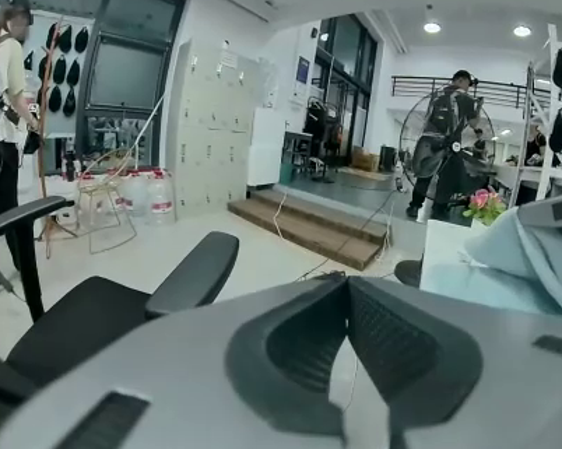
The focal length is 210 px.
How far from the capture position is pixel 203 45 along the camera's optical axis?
167.9cm

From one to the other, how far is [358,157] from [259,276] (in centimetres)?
497.3

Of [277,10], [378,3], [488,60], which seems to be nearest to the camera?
[378,3]

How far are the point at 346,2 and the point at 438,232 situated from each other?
2770 millimetres

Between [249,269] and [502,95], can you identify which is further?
[502,95]

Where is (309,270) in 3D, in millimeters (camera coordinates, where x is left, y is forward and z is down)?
(-207, 1629, 354)

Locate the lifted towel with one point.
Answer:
(520, 263)

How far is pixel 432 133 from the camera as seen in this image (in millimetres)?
1051

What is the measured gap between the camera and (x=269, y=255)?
183.0 centimetres

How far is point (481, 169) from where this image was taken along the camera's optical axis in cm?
97.4

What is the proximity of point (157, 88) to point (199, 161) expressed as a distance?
1101 millimetres

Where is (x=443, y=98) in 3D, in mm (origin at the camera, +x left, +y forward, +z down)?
(-1025, 922, -795)

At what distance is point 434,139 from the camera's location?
3.447ft

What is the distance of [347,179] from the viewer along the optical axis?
3.704m

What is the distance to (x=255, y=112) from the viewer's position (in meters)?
2.417

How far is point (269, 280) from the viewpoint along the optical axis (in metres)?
1.526

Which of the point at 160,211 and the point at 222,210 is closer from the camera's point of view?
the point at 160,211

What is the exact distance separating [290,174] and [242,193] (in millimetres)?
763
